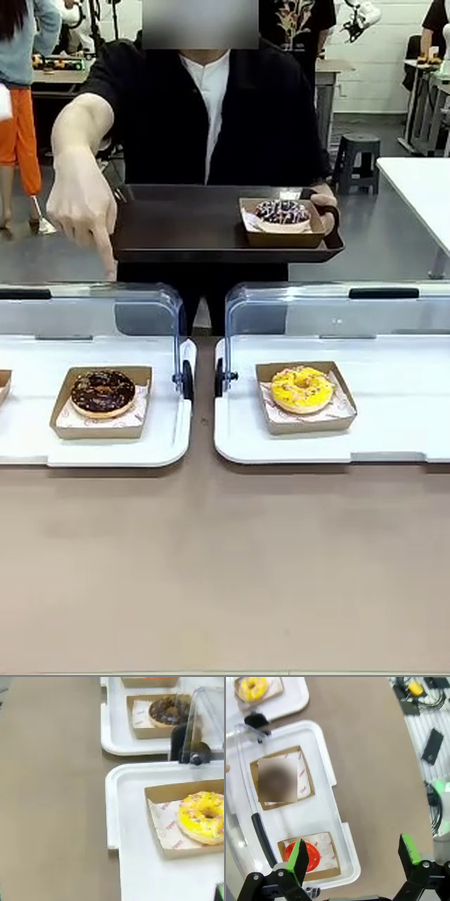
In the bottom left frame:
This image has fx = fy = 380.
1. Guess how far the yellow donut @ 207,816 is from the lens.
556 millimeters
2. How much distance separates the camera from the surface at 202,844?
531 millimeters
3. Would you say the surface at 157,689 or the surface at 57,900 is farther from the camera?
the surface at 157,689
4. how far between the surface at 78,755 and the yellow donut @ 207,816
284 millimeters
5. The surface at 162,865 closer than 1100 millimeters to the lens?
yes
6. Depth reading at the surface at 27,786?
666 millimeters
